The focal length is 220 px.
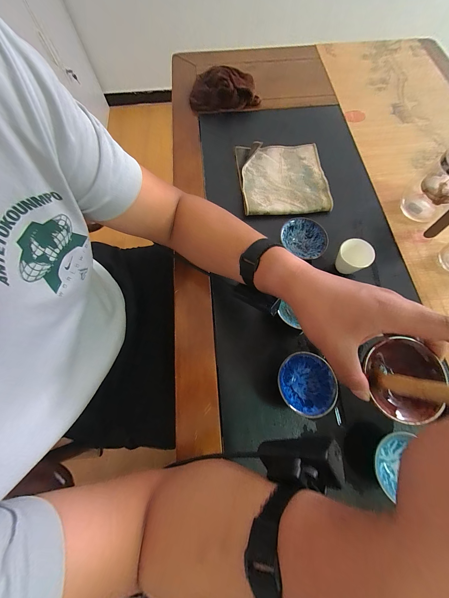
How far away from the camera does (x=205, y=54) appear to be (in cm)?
64.4

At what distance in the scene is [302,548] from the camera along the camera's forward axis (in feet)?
0.425

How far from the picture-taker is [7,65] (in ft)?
0.517

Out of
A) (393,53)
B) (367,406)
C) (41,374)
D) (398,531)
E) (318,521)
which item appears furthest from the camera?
(393,53)

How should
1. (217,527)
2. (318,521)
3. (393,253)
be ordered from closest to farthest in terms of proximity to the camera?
1. (318,521)
2. (217,527)
3. (393,253)

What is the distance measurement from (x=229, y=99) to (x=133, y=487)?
76.1 cm

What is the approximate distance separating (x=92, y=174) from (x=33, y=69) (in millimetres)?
76

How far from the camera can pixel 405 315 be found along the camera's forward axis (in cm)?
19.1

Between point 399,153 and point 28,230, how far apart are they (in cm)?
69.8

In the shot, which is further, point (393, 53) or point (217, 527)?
point (393, 53)

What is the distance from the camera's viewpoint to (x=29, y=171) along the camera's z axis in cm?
18.6

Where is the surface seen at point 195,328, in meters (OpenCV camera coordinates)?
(-0.050, 0.050, 0.379)

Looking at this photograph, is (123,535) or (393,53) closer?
(123,535)

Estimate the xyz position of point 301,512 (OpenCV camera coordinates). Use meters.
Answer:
(0.052, 0.143, 0.147)

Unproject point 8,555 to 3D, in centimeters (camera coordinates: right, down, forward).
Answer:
(-15.0, 17.9, 15.3)

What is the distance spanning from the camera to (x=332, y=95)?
1.862ft

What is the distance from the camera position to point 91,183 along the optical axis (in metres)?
0.233

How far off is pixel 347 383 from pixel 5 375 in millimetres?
329

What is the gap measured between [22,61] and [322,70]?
0.737 metres

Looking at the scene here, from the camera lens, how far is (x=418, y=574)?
0.094 meters

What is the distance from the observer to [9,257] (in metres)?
0.197

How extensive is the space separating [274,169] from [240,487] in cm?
55.1

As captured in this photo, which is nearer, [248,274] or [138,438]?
[248,274]
